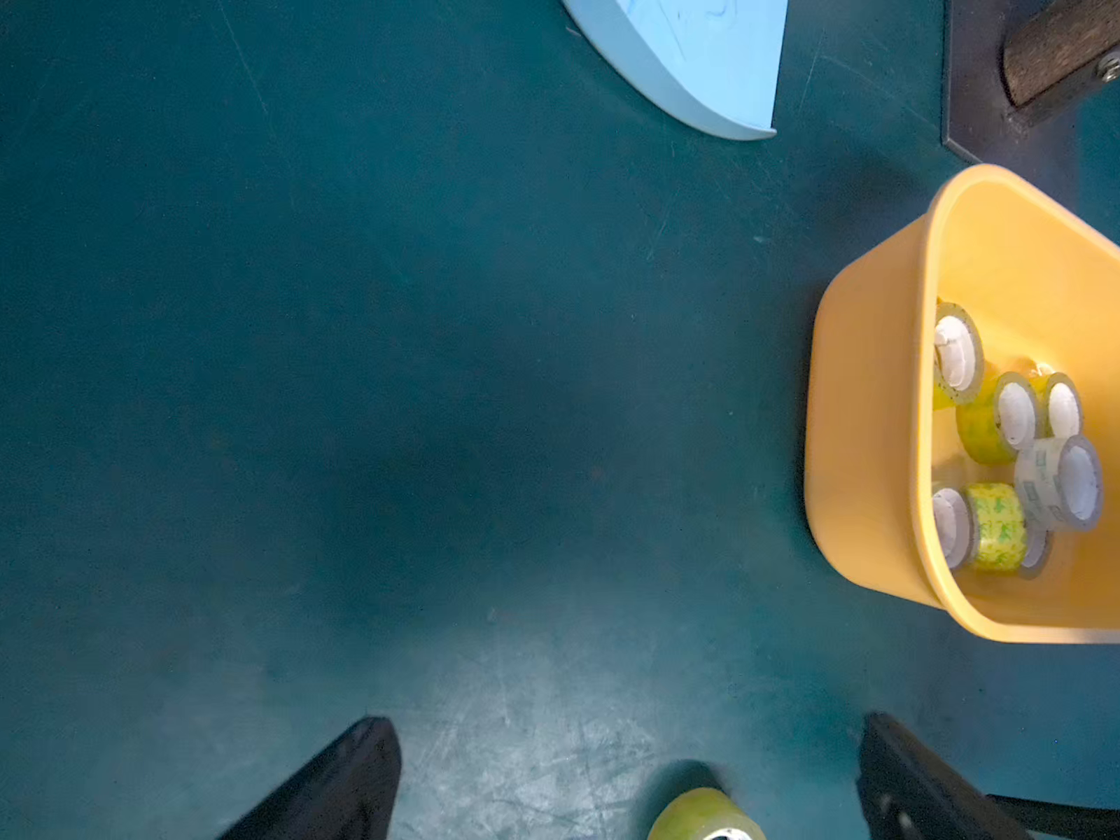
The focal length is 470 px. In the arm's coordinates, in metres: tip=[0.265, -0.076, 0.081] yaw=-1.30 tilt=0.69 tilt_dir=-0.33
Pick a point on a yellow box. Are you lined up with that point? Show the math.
Yellow box: at (1064, 302)
Spot straight below the gripper: (543, 628)
Error right in the picture ≈ 0.259 m
Error up in the picture ≈ 0.132 m
Picture right, in the arm's axes = (cos(yaw), sin(yaw)) = (cos(-1.30), sin(-1.30)) = (0.267, -0.964)
Picture up, in the arm's axes = (-sin(yaw), cos(yaw)) = (0.964, 0.267)
Move = error right · picture right + error up · picture up = 0.259 · (0.267, -0.964) + 0.132 · (0.964, 0.267) = (0.196, -0.214) m
New position = tip + move = (0.265, -0.076) + (0.196, -0.214) = (0.461, -0.290) m
Distance to move = √(0.196² + (-0.214)²) = 0.290 m
Lined up (within 0.02 m)? 0.290 ≥ 0.02, so no
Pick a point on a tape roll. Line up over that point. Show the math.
Tape roll: at (1059, 477)
Spot straight below the gripper: (543, 628)
Error right in the picture ≈ 0.239 m
Error up in the picture ≈ 0.048 m
Picture right, in the arm's axes = (cos(yaw), sin(yaw)) = (cos(-1.30), sin(-1.30)) = (0.267, -0.964)
Picture up, in the arm's axes = (-sin(yaw), cos(yaw)) = (0.964, 0.267)
Move = error right · picture right + error up · picture up = 0.239 · (0.267, -0.964) + 0.048 · (0.964, 0.267) = (0.110, -0.218) m
New position = tip + move = (0.265, -0.076) + (0.110, -0.218) = (0.375, -0.294) m
Distance to move = √(0.110² + (-0.218)²) = 0.244 m
Lined up to begin with (within 0.02 m)? 0.244 ≥ 0.02, so no
